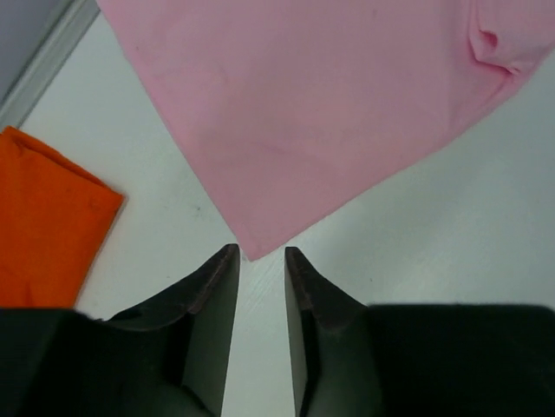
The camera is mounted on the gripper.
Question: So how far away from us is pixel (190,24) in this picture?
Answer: approximately 444 mm

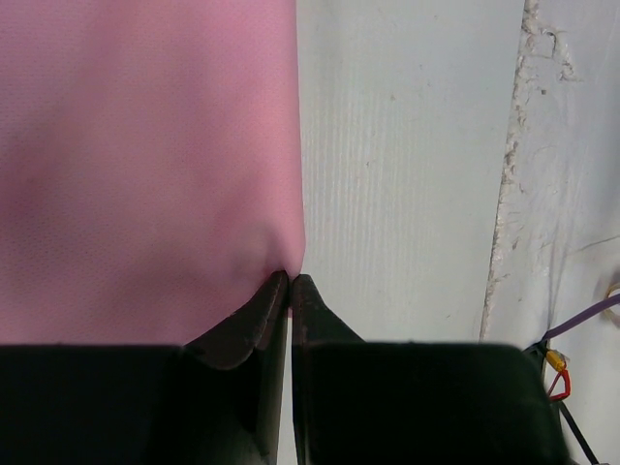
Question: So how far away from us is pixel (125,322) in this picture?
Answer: approximately 147 mm

